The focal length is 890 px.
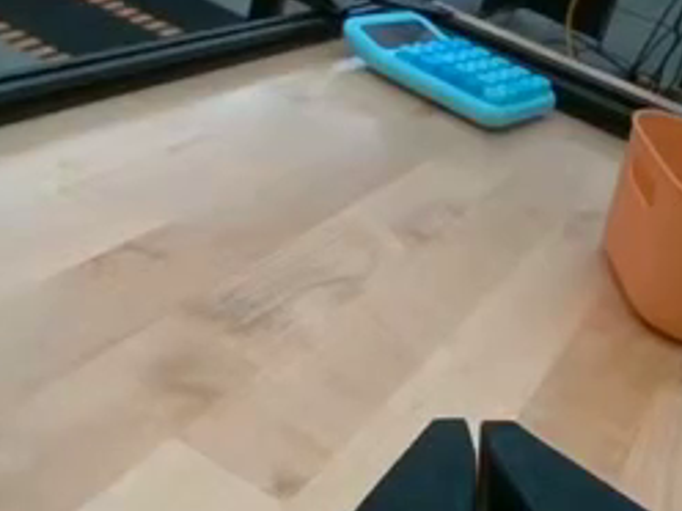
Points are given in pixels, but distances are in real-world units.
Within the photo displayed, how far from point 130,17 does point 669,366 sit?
2.91 meters

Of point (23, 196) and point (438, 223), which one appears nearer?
point (23, 196)

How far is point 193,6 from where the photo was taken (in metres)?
3.35

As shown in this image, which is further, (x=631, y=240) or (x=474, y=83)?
(x=474, y=83)

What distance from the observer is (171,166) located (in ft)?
1.59

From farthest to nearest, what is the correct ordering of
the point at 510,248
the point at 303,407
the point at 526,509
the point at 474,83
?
the point at 474,83
the point at 510,248
the point at 303,407
the point at 526,509

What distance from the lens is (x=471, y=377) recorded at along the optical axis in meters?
0.38

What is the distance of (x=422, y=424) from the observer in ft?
1.14

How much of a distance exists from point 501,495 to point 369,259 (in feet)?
1.19

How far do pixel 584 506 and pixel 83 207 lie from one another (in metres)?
0.38

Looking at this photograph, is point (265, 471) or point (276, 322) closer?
point (265, 471)

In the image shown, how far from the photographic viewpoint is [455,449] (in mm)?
96

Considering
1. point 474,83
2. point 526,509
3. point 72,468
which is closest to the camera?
point 526,509

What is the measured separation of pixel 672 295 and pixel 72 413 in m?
0.29

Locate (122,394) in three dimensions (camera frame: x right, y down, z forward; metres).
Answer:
(-0.078, 0.050, 0.321)

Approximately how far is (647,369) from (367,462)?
0.575 feet

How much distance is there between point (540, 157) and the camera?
0.63 metres

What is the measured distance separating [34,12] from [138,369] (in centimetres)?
283.4

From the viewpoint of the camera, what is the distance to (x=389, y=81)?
68.9cm

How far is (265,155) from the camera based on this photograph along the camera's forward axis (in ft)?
1.72

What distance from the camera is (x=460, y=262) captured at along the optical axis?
0.47 metres

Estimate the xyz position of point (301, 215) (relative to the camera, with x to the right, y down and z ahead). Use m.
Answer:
(-0.020, -0.020, 0.471)

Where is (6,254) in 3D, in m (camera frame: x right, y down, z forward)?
(-0.138, 0.000, 0.378)
